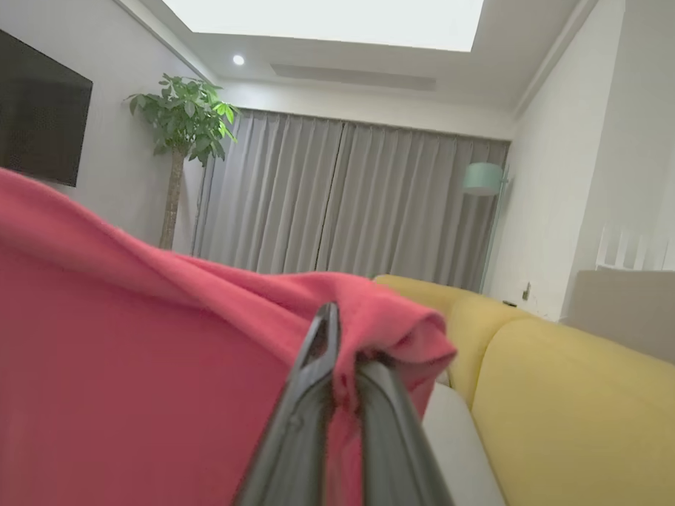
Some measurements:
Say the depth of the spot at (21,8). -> 6.8 ft
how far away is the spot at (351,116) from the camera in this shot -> 11.8 ft
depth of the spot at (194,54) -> 11.5 ft
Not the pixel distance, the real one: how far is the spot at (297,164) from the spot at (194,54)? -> 4.4 ft
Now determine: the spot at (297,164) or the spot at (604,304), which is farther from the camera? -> the spot at (297,164)
